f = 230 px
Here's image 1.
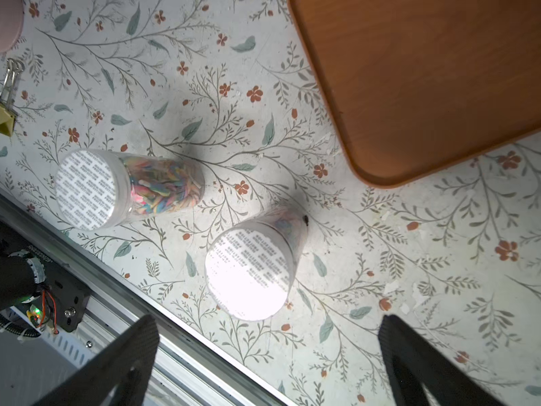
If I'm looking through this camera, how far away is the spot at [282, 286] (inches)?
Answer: 5.1
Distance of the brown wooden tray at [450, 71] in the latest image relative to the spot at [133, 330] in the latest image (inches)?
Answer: 11.2
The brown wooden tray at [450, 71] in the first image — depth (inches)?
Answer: 7.8
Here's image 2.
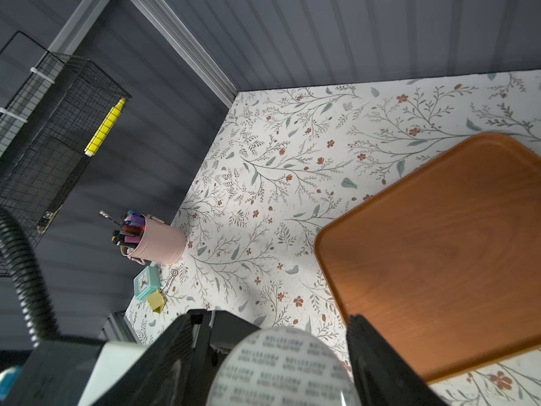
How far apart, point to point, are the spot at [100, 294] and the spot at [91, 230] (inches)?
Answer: 7.0
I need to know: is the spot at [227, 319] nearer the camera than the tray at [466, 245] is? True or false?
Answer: True
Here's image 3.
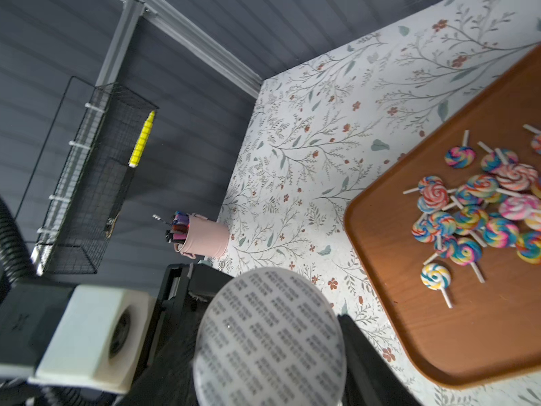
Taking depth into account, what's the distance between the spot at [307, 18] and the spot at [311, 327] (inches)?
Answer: 21.8
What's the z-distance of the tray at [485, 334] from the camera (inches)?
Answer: 8.4
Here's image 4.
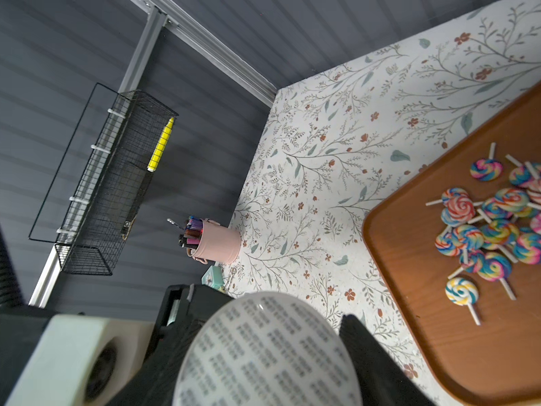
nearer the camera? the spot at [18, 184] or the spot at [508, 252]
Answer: spot at [508, 252]
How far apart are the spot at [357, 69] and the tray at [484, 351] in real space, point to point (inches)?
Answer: 18.6
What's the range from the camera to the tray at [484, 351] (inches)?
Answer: 8.7
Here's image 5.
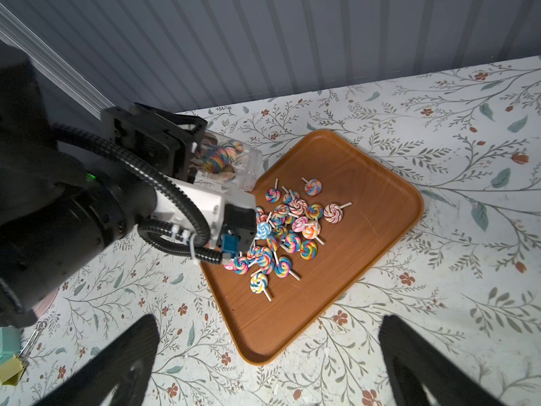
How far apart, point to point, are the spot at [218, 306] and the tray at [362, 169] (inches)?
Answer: 11.3
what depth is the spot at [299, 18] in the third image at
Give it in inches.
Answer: 18.4
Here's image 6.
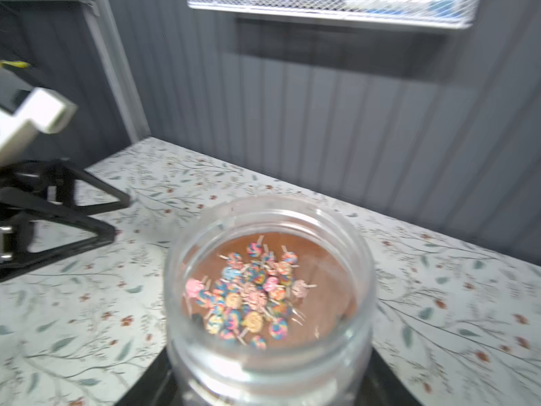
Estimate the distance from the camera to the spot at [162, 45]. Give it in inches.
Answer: 22.9
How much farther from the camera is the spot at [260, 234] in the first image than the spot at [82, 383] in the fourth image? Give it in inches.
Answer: 2.1
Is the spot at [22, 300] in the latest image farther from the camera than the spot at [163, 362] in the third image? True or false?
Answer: True
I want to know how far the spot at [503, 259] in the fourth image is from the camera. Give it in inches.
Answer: 8.9
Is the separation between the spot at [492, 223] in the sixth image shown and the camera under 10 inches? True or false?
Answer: False
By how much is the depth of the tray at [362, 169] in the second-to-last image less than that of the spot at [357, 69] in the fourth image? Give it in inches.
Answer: 5.1
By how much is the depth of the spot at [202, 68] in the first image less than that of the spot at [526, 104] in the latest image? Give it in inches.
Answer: 2.8
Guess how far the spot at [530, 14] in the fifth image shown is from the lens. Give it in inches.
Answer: 11.5
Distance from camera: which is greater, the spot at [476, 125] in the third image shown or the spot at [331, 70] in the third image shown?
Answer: spot at [331, 70] in the third image shown
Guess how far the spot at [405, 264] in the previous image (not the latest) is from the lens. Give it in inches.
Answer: 10.9
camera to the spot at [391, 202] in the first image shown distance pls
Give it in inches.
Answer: 8.8
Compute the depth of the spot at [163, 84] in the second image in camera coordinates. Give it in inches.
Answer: 24.5
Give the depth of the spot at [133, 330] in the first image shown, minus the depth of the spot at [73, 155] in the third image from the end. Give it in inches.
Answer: -17.5
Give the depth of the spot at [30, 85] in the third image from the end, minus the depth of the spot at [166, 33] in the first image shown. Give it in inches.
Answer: 8.4
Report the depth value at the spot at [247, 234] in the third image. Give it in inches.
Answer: 22.2
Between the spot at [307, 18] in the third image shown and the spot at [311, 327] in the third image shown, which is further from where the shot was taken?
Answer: spot at [307, 18] in the third image shown
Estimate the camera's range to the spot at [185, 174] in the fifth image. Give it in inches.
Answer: 7.4
